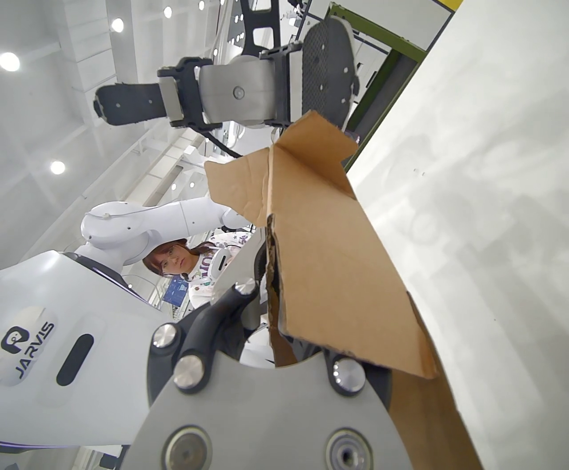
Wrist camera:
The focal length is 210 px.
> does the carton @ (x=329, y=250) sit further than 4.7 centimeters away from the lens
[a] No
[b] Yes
[b] Yes
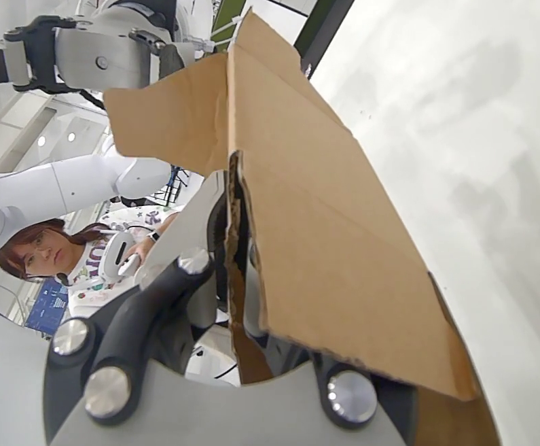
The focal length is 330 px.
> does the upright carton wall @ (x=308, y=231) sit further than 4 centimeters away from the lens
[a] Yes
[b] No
[a] Yes
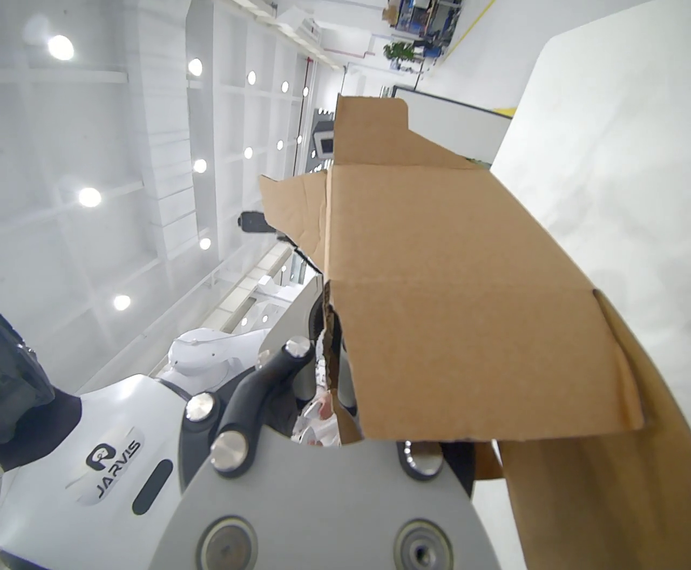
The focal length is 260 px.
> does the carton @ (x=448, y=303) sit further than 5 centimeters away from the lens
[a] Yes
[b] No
[a] Yes
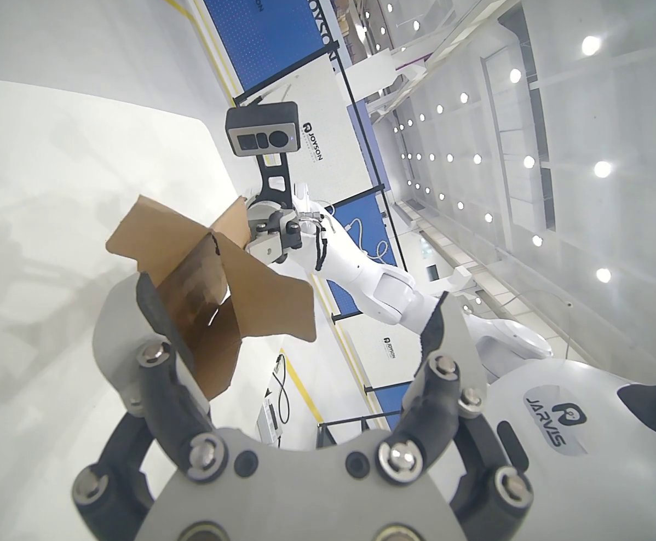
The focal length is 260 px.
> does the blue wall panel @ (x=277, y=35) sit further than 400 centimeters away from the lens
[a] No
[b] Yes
[a] No
